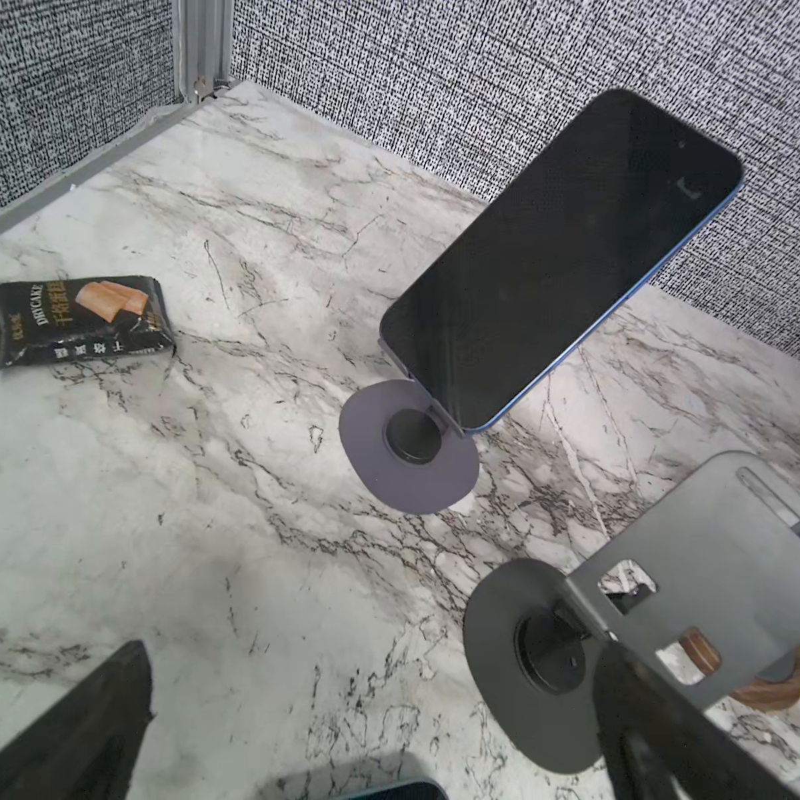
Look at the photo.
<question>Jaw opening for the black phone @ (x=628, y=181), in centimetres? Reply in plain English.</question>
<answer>The black phone @ (x=628, y=181) measures 6.8cm across.</answer>
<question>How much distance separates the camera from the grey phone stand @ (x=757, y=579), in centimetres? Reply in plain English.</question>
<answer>The grey phone stand @ (x=757, y=579) appears at a camera distance of 14.8cm.</answer>
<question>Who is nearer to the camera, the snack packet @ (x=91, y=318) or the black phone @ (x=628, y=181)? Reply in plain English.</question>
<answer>Between the snack packet @ (x=91, y=318) and the black phone @ (x=628, y=181), the lens is nearest to the black phone.</answer>
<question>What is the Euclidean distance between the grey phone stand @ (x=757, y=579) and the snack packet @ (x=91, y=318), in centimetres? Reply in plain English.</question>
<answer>distance from the grey phone stand @ (x=757, y=579) to the snack packet @ (x=91, y=318) is roughly 28.3cm</answer>
